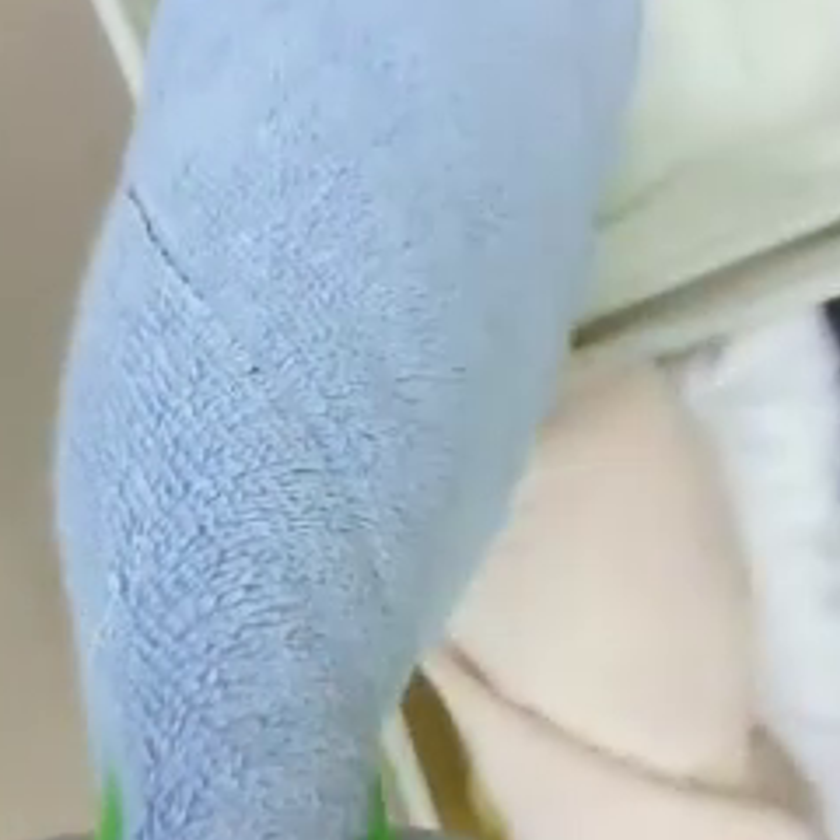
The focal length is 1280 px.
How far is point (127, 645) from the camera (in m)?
0.12
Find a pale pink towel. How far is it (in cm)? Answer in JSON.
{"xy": [593, 673], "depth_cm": 31.8}
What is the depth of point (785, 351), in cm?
39.3
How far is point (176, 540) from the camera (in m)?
0.12
